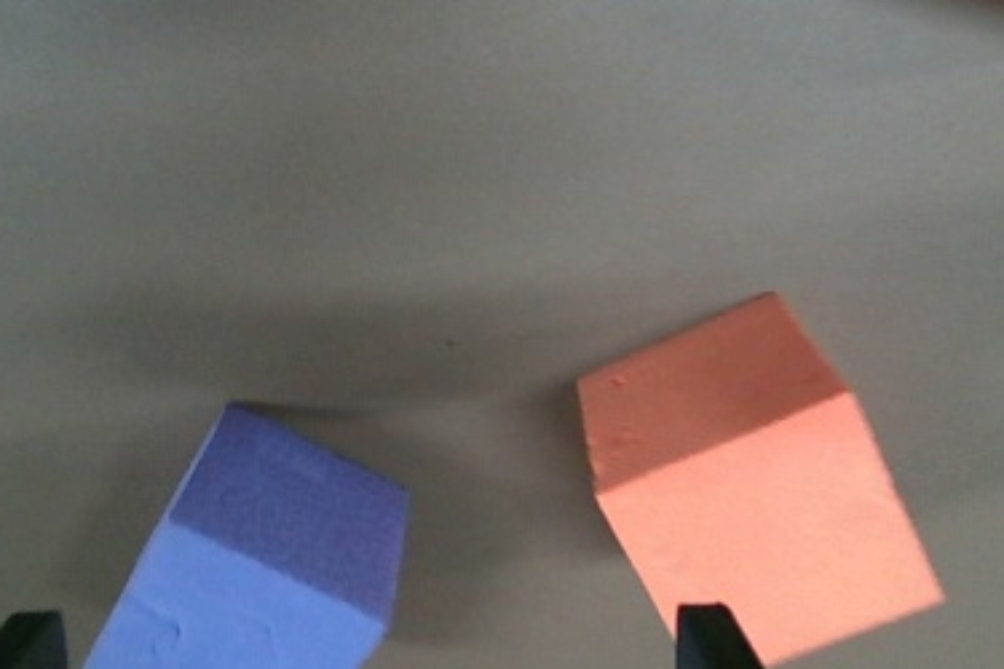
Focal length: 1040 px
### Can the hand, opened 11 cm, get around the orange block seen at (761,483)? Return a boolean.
True

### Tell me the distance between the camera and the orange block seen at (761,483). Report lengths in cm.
22.5 cm.

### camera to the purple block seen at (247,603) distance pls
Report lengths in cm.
24.7 cm.

